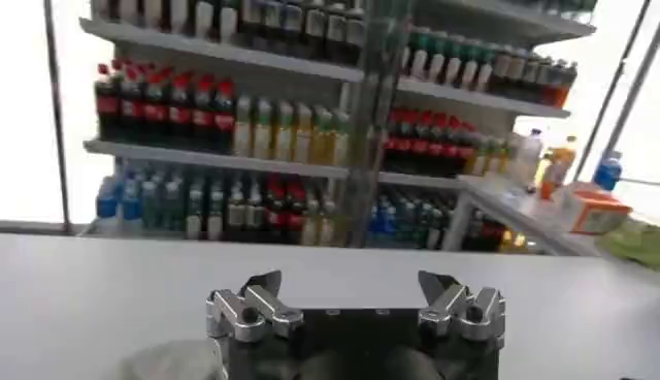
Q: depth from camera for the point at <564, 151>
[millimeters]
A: It's 1080 millimeters away.
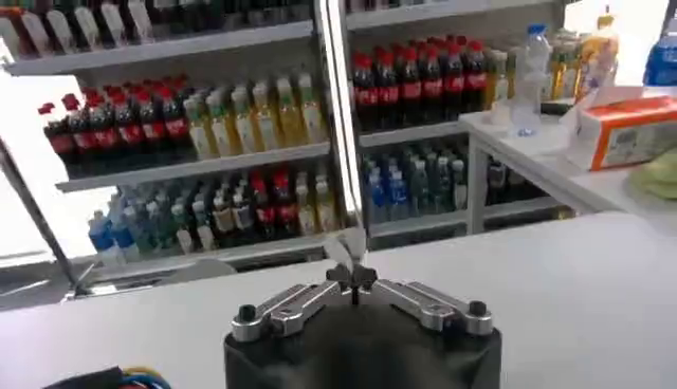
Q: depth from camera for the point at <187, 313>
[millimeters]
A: It's 375 millimeters away.
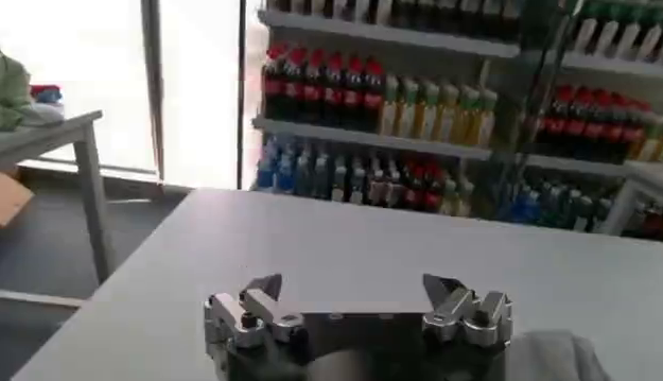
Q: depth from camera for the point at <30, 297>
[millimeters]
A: It's 1198 millimeters away.
